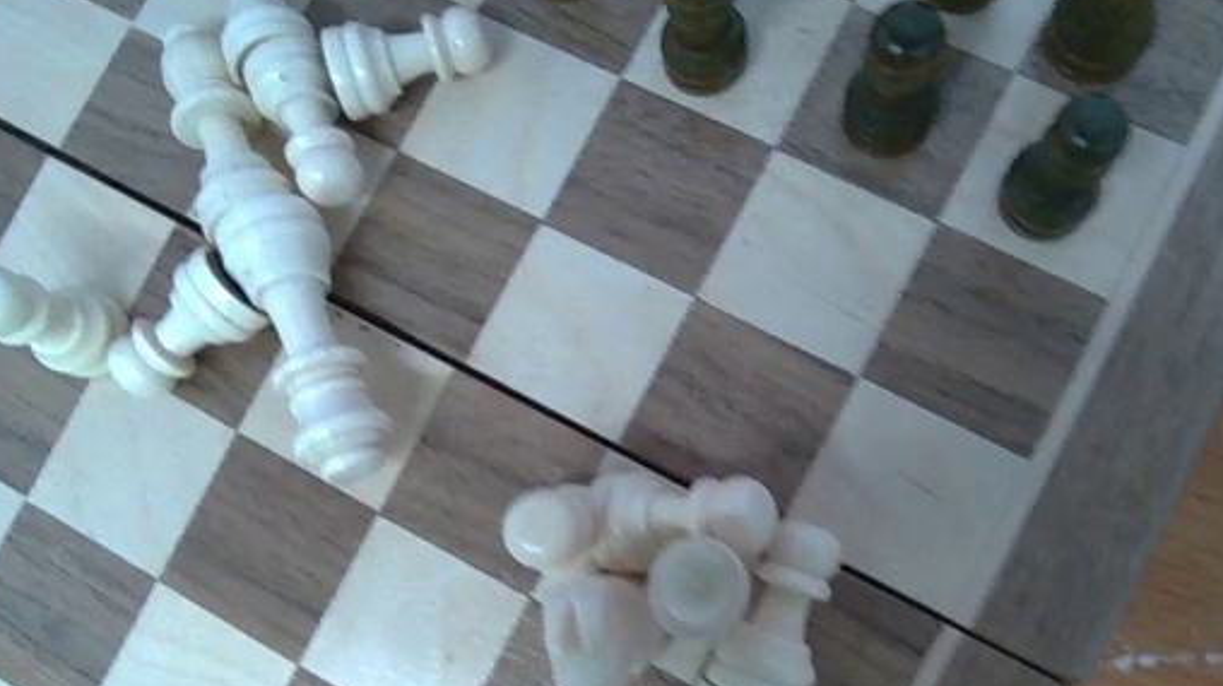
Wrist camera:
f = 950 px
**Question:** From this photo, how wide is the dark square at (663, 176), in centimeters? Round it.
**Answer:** 3

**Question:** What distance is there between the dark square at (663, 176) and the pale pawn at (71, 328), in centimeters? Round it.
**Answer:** 11

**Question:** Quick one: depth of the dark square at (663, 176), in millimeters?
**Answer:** 164

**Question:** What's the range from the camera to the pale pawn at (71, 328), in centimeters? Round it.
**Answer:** 16

